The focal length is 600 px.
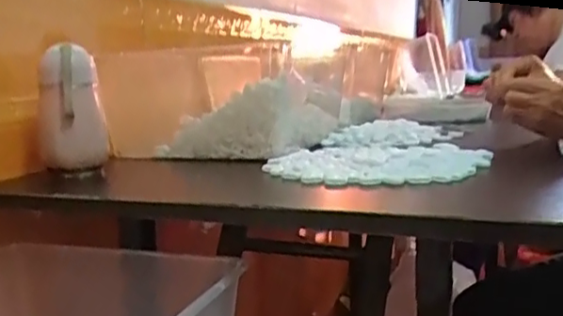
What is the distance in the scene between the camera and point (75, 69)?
0.678 m

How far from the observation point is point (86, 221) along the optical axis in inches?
26.59

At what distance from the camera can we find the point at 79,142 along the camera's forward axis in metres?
0.703

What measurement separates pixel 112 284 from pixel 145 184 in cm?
15.6

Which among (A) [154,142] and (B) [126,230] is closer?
(B) [126,230]

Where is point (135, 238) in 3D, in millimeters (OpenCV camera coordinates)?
(-167, 92, 683)

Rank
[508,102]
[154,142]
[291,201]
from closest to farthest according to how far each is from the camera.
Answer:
[291,201], [508,102], [154,142]

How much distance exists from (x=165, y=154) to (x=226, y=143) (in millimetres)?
115

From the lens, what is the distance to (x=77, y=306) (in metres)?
0.669

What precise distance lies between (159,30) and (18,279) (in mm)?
611

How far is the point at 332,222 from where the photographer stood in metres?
0.478

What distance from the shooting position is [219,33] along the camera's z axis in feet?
3.736

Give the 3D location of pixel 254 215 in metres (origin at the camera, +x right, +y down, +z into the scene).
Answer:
(-0.023, 0.049, 0.509)

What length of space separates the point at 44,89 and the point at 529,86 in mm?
670

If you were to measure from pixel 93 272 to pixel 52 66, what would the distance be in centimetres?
23.3

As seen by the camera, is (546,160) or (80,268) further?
(546,160)

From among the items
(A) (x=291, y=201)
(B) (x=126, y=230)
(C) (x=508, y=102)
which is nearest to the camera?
(A) (x=291, y=201)

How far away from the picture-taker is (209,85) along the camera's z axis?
3.534ft

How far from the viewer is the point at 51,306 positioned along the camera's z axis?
66.7 centimetres

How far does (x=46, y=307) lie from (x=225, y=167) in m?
0.255

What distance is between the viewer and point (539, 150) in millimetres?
853

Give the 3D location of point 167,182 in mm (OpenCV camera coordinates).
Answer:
(-146, 32, 761)

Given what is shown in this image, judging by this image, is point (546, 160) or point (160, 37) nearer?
point (546, 160)
